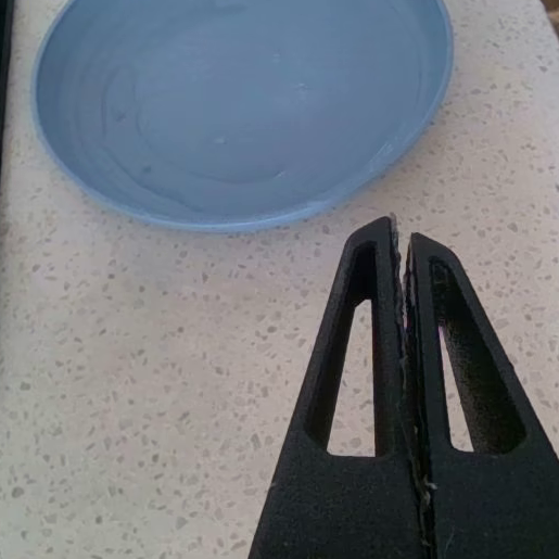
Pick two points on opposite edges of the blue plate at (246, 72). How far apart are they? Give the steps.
Physical size: about 19.6 cm
Edges: (36, 115), (449, 32)
Size in pixels = sqrt((449 - 36)^2 + (115 - 32)^2) = 421 px
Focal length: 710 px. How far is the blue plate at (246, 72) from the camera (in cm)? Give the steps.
Depth = focal length * physical size / size in pixels = 710 * 19.6 / 421 = 33.1 cm
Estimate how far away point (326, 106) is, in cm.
34.1
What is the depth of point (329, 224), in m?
0.314
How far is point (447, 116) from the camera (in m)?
0.340
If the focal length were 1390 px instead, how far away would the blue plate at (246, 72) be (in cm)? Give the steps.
Depth = focal length * physical size / size in pixels = 1390 * 19.6 / 421 = 64.7 cm
